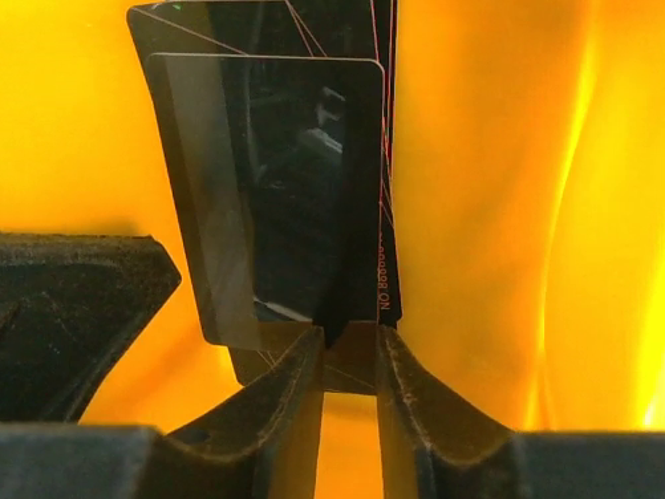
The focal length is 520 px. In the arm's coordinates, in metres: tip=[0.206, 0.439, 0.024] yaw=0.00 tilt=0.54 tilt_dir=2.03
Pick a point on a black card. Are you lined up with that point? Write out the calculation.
Black card: at (271, 140)
Going straight down, the gripper lands at: (348, 339)
Error right in the image: about -0.017 m
Error up in the image: about 0.056 m
Image right, in the arm's axes = (cos(yaw), sin(yaw)) = (cos(0.00), sin(0.00)) = (1.000, 0.000)
Image up, in the arm's axes = (-sin(yaw), cos(yaw)) = (0.000, 1.000)
Move = error right * image right + error up * image up = -0.017 * (1.000, 0.000) + 0.056 * (0.000, 1.000) = (-0.017, 0.056) m
Target = tip + move = (0.206, 0.439) + (-0.017, 0.056) = (0.189, 0.495) m
Length of the move = sqrt((-0.017)^2 + 0.056^2) = 0.059 m
Lined up (within 0.02 m)? 0.059 >= 0.02, so no
